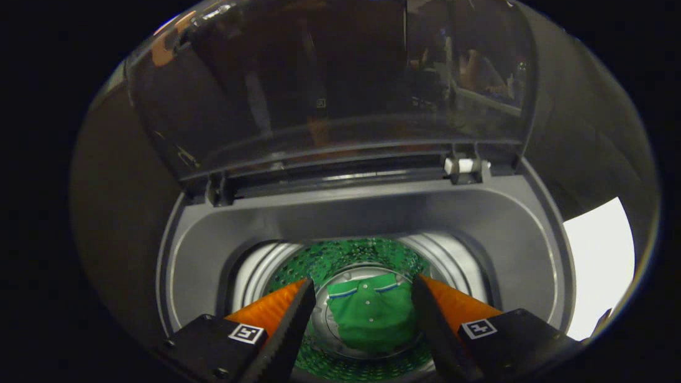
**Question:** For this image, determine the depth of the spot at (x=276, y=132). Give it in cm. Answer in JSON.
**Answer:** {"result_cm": 16.3}

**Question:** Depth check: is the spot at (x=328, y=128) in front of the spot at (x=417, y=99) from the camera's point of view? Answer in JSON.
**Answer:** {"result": false}

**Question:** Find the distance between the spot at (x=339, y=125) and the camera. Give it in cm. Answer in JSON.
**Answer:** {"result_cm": 15.7}

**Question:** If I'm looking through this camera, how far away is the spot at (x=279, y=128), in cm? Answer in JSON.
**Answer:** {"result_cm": 16.1}

